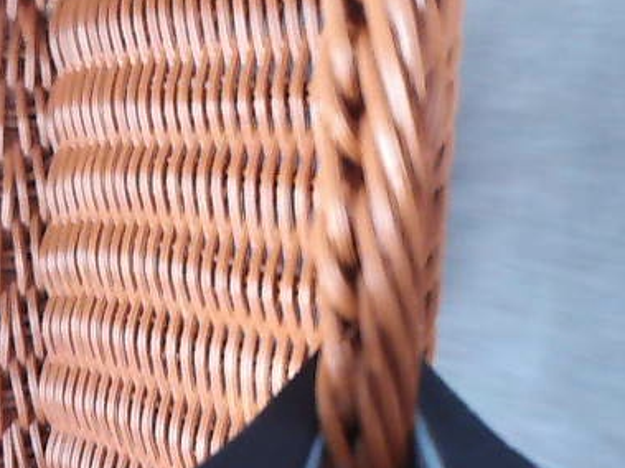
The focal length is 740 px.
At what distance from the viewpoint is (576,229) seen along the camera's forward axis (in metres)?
0.200

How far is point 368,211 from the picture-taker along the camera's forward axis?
92 millimetres

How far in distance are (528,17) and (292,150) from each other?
9.2cm

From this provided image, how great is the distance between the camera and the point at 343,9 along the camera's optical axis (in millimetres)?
90

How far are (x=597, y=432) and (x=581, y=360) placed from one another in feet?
0.063

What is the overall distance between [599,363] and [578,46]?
88 millimetres

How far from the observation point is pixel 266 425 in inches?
3.86

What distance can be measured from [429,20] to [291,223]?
81 millimetres

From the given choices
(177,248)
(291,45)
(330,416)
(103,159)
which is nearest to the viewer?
(330,416)

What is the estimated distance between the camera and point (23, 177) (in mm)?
231

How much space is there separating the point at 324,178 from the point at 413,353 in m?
0.025

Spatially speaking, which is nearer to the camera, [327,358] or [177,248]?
[327,358]

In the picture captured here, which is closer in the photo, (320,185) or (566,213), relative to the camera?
(320,185)

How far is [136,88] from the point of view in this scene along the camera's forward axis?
199mm

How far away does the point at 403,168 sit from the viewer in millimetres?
90

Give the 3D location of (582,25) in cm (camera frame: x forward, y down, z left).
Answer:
(20.3, -5.9, -7.6)

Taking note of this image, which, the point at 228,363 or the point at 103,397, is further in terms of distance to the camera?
the point at 103,397

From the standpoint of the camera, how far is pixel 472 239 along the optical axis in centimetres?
21.4

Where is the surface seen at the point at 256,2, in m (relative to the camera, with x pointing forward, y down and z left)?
(0.170, -0.053, 0.013)

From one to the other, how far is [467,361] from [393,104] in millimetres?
139

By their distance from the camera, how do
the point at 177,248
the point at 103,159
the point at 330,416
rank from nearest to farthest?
1. the point at 330,416
2. the point at 177,248
3. the point at 103,159

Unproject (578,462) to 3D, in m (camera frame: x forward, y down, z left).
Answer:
(0.197, 0.062, -0.071)

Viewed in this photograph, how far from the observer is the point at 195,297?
180 mm
